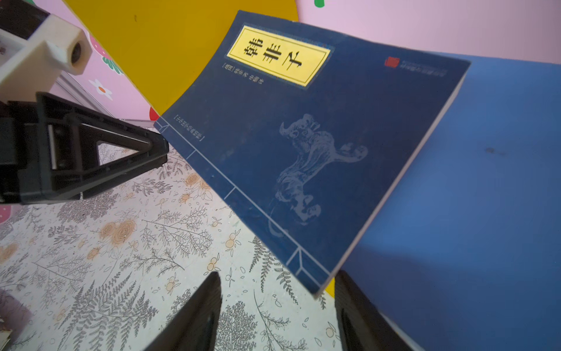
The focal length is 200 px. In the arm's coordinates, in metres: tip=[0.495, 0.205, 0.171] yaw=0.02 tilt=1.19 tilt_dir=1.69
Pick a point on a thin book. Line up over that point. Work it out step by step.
Thin book: at (303, 145)
Going straight down, the gripper lands at: (310, 320)
Offset right in the image ≈ 0.023 m (measured parallel to the ground, though from here the point appears left of the landing spot)
Offset up in the image ≈ 0.061 m
Image right, in the arm's axes = (cos(yaw), sin(yaw)) = (cos(0.02), sin(0.02)) = (1.000, 0.020)
Image up, in the arm's axes = (-sin(yaw), cos(yaw)) = (-0.020, 1.000)
Move = offset right × image right + offset up × image up = 0.023 × (1.000, 0.020) + 0.061 × (-0.020, 1.000) = (0.022, 0.061) m
New position = tip + move = (0.495, 0.205) + (0.022, 0.061) = (0.517, 0.266) m
Length of the move = √(0.022² + 0.061²) = 0.065 m
Lined up already (within 0.02 m)? 0.065 ≥ 0.02, so no
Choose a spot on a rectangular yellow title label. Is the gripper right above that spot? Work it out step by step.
Rectangular yellow title label: at (278, 56)
Going straight down, the gripper lands at: (310, 320)
Offset right in the image ≈ 0.014 m (measured parallel to the ground, though from here the point appears left of the landing spot)
Offset up in the image ≈ 0.135 m
Image right, in the arm's axes = (cos(yaw), sin(yaw)) = (cos(0.02), sin(0.02)) = (1.000, 0.020)
Image up, in the arm's axes = (-sin(yaw), cos(yaw)) = (-0.020, 1.000)
Move = offset right × image right + offset up × image up = 0.014 × (1.000, 0.020) + 0.135 × (-0.020, 1.000) = (0.011, 0.135) m
New position = tip + move = (0.495, 0.205) + (0.011, 0.135) = (0.506, 0.340) m
Length of the move = √(0.011² + 0.135²) = 0.135 m
Lined up (within 0.02 m)? 0.135 ≥ 0.02, so no
